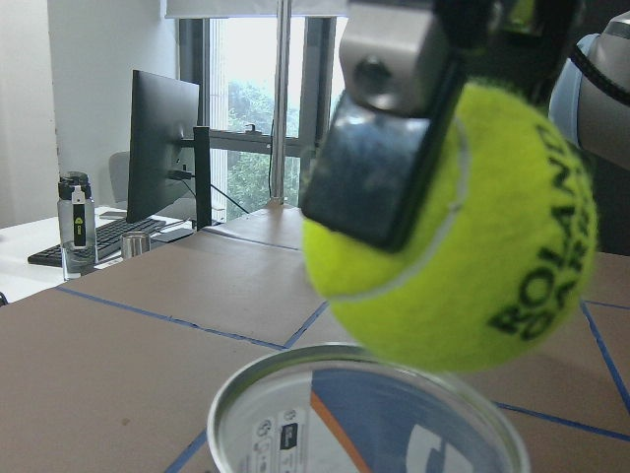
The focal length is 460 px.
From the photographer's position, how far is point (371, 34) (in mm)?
77

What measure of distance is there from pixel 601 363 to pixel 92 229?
947 millimetres

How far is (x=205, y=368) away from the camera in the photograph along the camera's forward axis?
0.531 m

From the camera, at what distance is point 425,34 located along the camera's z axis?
0.241ft

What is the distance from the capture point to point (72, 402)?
1.500 feet

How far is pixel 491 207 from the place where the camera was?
9.1 centimetres

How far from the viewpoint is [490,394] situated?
0.517 metres

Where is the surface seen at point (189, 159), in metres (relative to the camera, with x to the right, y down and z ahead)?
(-0.351, -0.223, 1.277)

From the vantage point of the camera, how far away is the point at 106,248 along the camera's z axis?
118.8 centimetres

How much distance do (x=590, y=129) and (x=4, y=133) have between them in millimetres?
2542

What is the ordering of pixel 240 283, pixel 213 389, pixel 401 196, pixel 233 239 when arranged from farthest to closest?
pixel 233 239 > pixel 240 283 > pixel 213 389 > pixel 401 196

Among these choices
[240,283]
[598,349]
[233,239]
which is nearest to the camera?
[598,349]

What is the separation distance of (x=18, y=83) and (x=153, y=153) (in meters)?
1.545

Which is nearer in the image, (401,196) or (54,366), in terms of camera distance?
(401,196)

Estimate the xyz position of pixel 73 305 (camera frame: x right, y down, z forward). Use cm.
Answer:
(-35.1, 9.7, 66.2)

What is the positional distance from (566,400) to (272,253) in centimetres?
60.4

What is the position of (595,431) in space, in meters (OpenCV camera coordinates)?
(0.290, 0.199, 0.472)

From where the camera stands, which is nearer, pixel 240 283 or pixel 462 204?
pixel 462 204

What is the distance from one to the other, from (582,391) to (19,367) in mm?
644

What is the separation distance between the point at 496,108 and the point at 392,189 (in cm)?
3.4

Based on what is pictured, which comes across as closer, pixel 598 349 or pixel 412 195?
pixel 412 195

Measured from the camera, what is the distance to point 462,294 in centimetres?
9.6

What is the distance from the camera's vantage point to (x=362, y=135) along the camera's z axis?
8.7 cm
